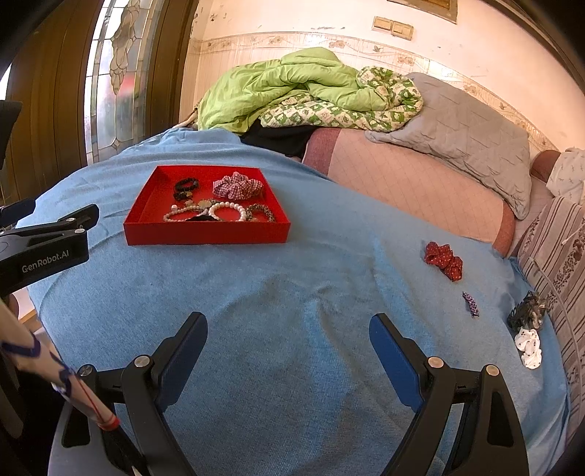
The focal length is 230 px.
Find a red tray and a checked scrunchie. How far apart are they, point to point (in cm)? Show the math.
Red tray: at (205, 234), depth: about 28.7 cm
Checked scrunchie: at (237, 185), depth: about 38.4 cm
Gap across the image: about 9.7 cm
Depth gap = 38.4 - 28.7 = 9.7 cm
Total distance = sqrt(gap across the image^2 + depth gap^2) = sqrt(9.7^2 + 9.7^2) = 13.7 cm
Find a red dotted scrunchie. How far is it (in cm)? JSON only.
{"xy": [444, 261], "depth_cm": 34.2}
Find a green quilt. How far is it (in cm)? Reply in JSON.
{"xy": [292, 84], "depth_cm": 65.9}
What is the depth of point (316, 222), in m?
0.407
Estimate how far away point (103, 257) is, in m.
0.225
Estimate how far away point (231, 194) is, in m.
0.388
